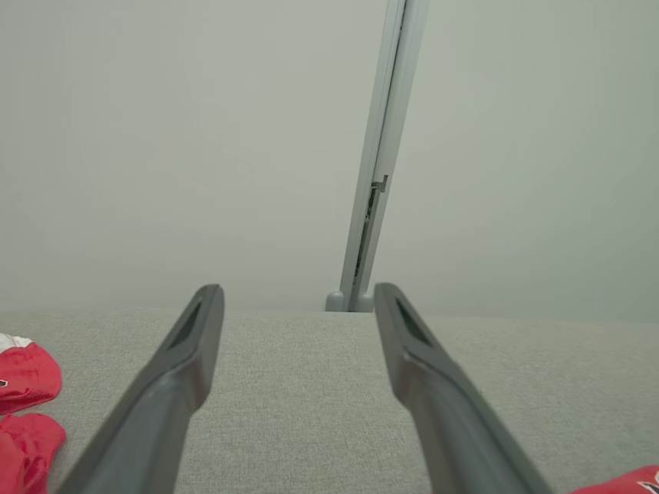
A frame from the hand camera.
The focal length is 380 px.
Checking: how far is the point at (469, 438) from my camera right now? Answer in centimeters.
6.2
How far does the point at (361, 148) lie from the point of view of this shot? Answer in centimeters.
73.4
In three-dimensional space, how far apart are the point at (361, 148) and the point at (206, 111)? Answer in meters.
0.288
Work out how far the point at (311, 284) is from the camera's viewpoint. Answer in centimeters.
81.0
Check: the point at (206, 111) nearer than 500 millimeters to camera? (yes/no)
no
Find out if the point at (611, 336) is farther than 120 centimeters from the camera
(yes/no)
no
